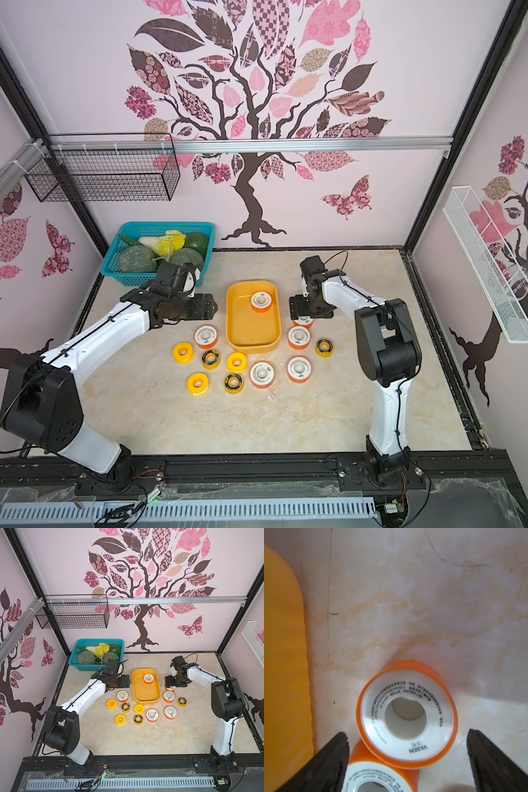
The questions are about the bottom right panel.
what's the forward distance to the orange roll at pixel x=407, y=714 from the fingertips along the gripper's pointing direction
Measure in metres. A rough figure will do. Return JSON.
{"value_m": 0.03}
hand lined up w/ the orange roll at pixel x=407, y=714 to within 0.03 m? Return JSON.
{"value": true}
